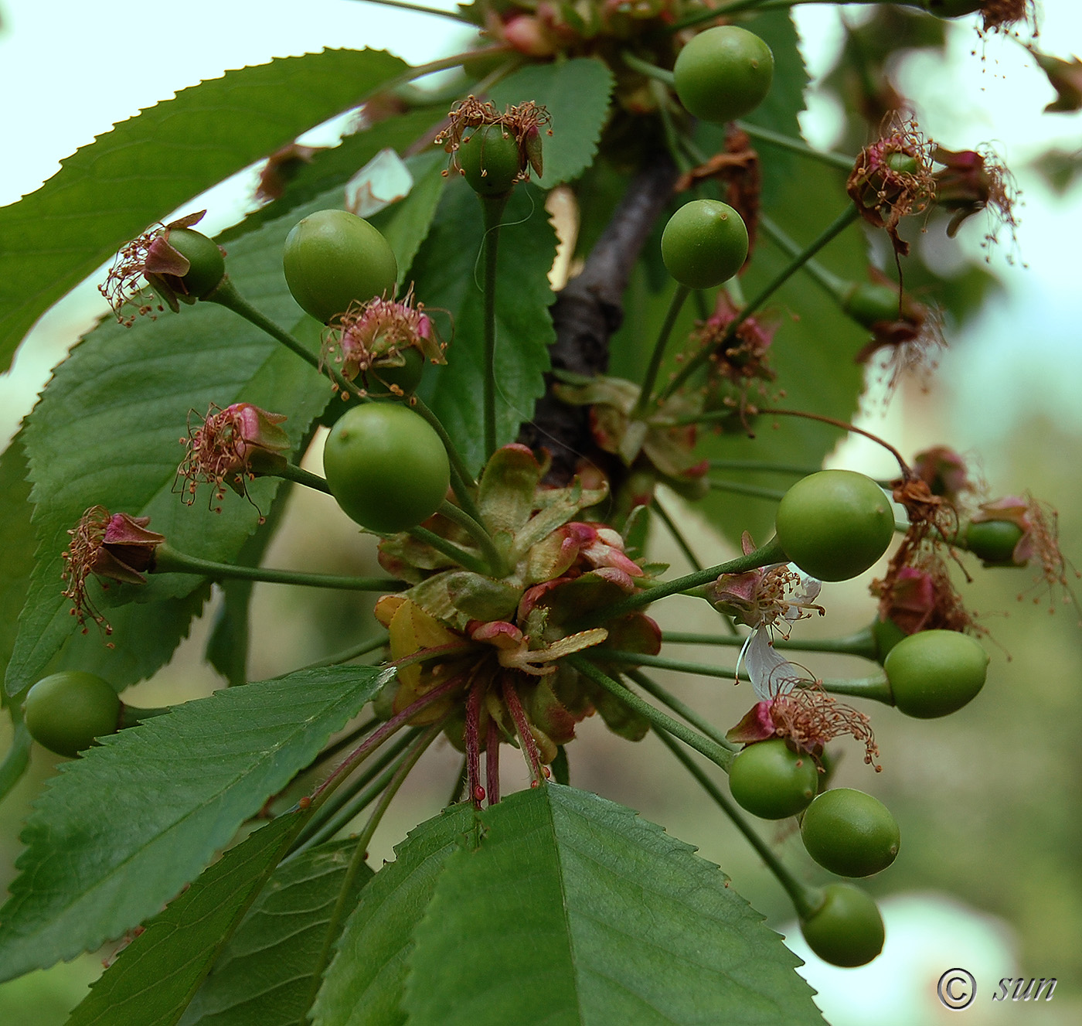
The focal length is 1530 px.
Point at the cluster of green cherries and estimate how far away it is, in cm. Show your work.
Location: (414, 487)
Edges: (175, 234), (895, 825)
Apparent span = sqrt((895 - 175)^2 + (825 - 234)^2) = 931 px
Real span: about 6.6 cm
Depth = focal length * real span / apparent span = 1530 * 6.6 / 931 = 10.8 cm
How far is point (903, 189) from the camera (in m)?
0.126
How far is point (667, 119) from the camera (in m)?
0.160
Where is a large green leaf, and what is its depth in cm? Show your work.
Location: (464, 306)
Edges: (471, 189), (475, 468)
Apparent span = sqrt((475 - 471)^2 + (468 - 189)^2) = 279 px
Real span: about 2.5 cm
Depth = focal length * real span / apparent span = 1530 * 2.5 / 279 = 13.7 cm
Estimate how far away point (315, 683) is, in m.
0.110
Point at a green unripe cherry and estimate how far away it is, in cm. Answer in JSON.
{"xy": [386, 467], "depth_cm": 9.9}
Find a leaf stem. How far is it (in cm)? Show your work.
Location: (364, 853)
Edges: (305, 1007), (435, 723)
Apparent span = sqrt((435 - 305)^2 + (1007 - 723)^2) = 312 px
Real span: about 2.5 cm
Depth = focal length * real span / apparent span = 1530 * 2.5 / 312 = 12.3 cm
